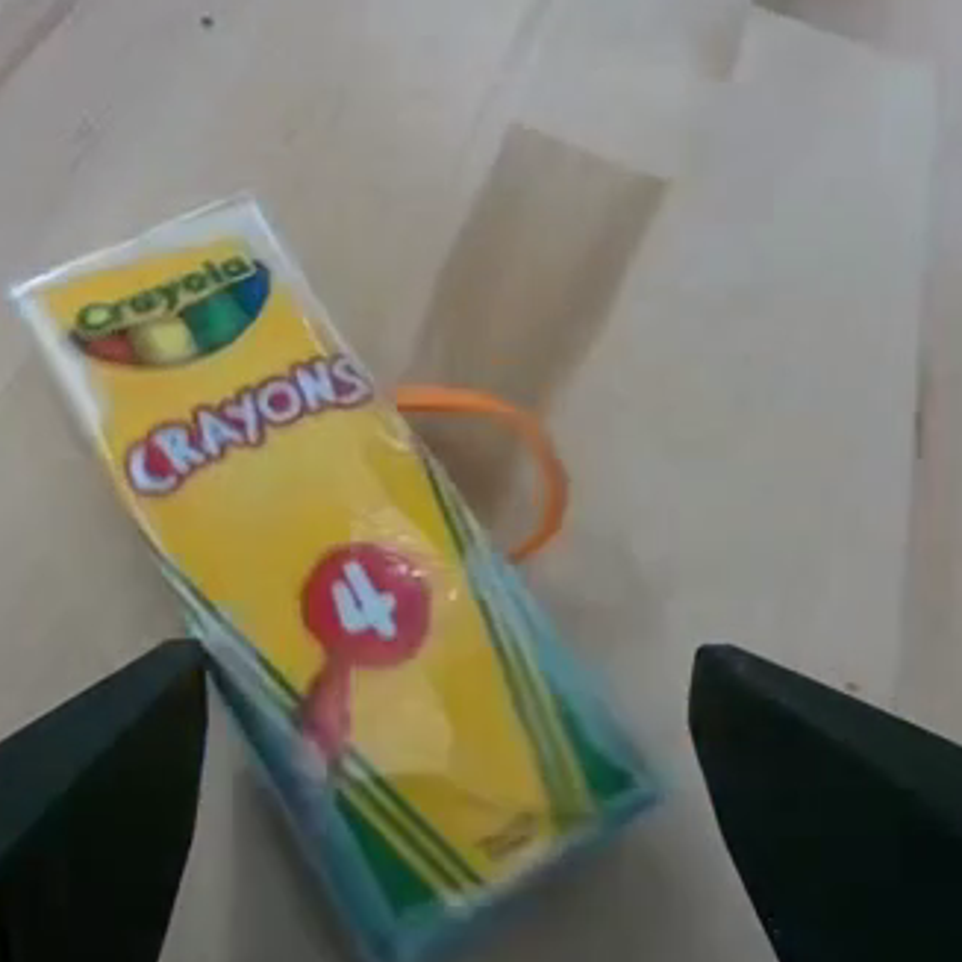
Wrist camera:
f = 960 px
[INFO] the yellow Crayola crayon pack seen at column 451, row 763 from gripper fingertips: 0.8 cm
